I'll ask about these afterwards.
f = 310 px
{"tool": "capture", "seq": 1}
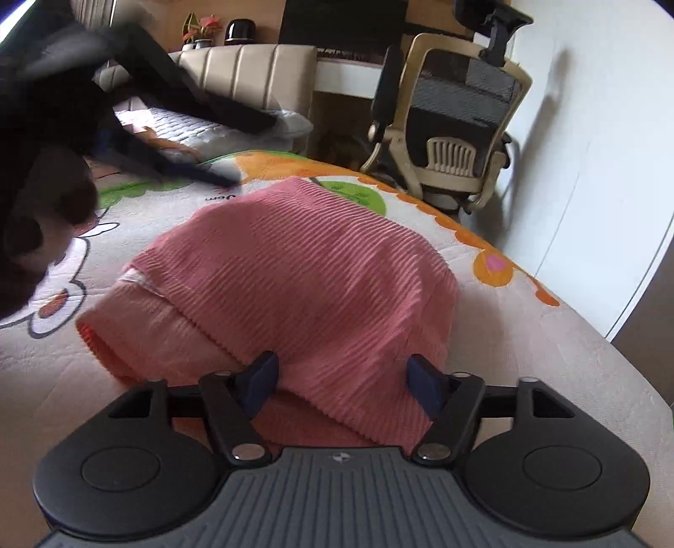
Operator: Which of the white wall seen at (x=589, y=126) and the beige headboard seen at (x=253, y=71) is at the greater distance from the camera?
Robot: the beige headboard
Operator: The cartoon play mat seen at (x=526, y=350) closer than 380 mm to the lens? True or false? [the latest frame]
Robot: true
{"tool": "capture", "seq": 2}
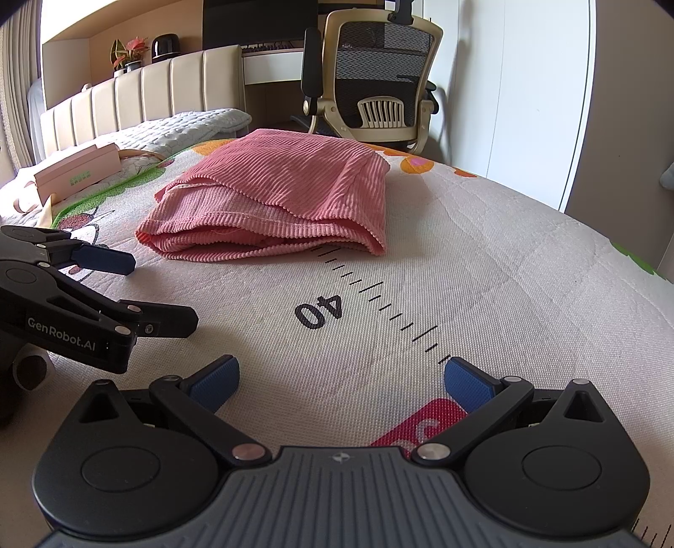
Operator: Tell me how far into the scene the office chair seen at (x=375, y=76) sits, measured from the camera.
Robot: 965 mm
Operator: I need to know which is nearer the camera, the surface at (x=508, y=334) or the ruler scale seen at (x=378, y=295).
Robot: the surface at (x=508, y=334)
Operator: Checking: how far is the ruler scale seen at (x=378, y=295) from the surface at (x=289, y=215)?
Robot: 91 mm
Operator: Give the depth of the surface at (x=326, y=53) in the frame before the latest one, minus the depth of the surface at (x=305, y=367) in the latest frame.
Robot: 1309 mm
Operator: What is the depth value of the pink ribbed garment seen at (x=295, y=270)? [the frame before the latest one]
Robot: 171 mm
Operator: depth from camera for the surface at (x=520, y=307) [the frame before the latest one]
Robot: 243 mm
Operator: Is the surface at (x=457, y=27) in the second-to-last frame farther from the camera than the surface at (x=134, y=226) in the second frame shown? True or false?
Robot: true
